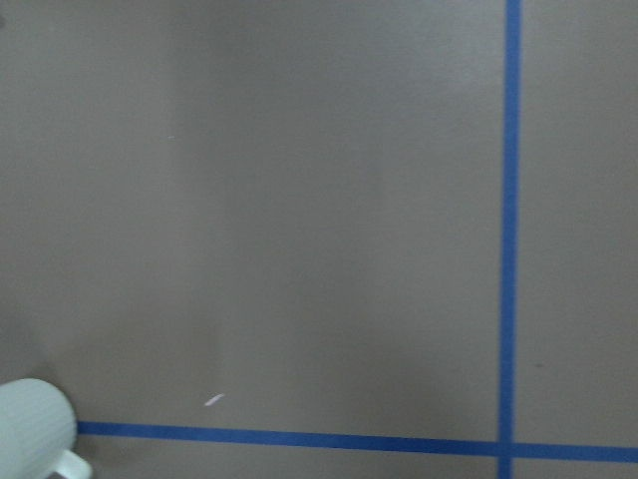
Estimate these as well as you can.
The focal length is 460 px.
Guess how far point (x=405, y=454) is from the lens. About 31.9 centimeters.
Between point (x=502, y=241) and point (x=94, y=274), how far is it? About 30.0 centimeters.
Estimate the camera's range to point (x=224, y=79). About 33.8 centimeters.
